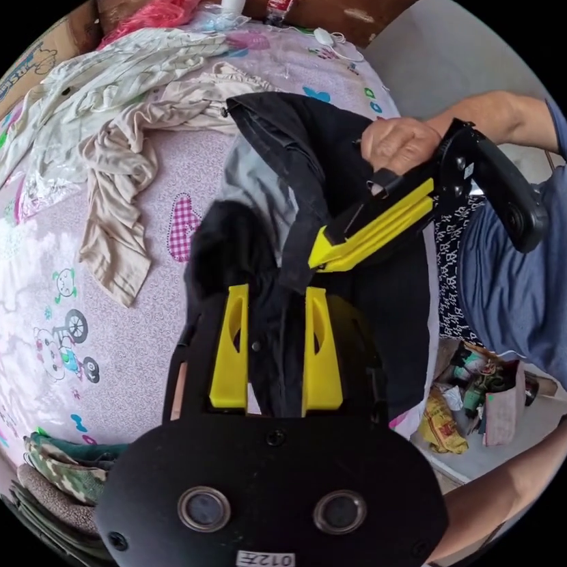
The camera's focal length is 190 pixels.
> distance from the spot at pixel 123,239 to the spot at pixel 130,171 (m)?
0.099
> Is the spot at pixel 175,307 further back in the scene than the spot at pixel 203,384? Write 1 for yes and 0 for no.
1
> Say which is more distant from the camera: the spot at pixel 199,134 or the spot at pixel 440,257.
spot at pixel 440,257
> Looking at this photo, is the spot at pixel 217,157 or the spot at pixel 130,171 farther from where the picture was taken?
spot at pixel 217,157
